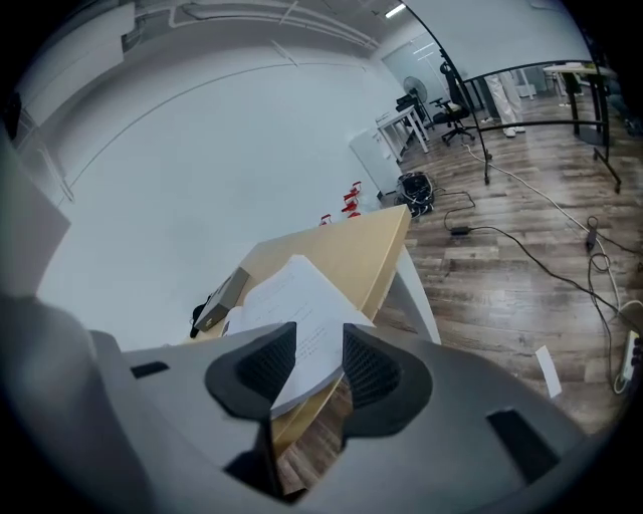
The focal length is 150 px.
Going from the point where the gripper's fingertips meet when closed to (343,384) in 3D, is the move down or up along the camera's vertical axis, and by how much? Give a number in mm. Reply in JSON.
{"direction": "down", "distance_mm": 712}

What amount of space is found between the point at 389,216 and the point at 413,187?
156.1cm

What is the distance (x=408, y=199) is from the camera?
1.313m

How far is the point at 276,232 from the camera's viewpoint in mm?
1119

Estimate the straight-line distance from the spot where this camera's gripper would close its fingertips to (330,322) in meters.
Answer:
0.045

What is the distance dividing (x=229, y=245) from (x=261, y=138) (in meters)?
0.912

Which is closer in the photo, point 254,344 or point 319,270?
point 254,344

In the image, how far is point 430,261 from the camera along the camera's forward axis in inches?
34.93

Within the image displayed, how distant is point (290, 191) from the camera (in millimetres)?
1192

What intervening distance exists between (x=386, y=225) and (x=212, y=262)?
103.3 cm

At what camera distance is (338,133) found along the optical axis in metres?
1.538

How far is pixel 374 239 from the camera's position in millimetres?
202

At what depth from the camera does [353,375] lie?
0.088m

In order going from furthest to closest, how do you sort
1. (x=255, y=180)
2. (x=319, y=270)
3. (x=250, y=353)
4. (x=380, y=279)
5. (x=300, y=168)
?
(x=300, y=168)
(x=255, y=180)
(x=319, y=270)
(x=380, y=279)
(x=250, y=353)

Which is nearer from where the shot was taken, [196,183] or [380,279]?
[380,279]

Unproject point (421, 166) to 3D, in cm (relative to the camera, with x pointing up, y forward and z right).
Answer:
(125.4, 180.7, 144.8)

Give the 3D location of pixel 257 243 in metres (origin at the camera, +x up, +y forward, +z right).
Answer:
(0.061, 1.029, -0.457)

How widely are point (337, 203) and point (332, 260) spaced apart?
1.349 metres

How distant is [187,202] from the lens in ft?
2.468

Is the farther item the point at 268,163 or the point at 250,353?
the point at 268,163

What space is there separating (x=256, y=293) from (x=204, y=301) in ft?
2.756

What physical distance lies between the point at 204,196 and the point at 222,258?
43.2cm

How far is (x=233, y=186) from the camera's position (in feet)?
3.047

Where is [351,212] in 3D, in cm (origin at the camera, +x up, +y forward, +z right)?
(28.1, 104.4, 20.6)

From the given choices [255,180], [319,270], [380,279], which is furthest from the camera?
[255,180]

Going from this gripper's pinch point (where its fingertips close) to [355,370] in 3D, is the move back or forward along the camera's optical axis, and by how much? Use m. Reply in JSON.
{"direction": "back", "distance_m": 0.019}

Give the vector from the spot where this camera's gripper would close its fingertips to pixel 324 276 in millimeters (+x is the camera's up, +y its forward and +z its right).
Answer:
(18, 109, 10)
